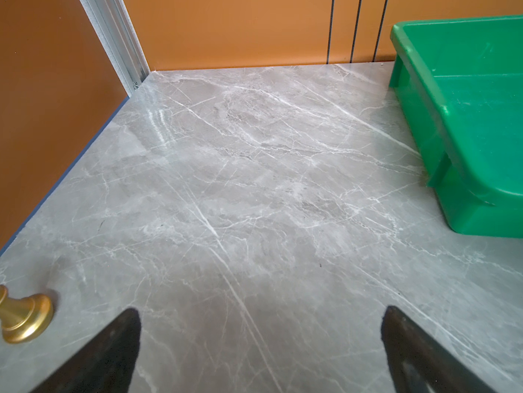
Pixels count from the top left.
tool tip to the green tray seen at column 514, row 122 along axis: 18.7 centimeters
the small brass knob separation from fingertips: 17.0 centimeters
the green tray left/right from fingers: Right: 25.6 centimeters
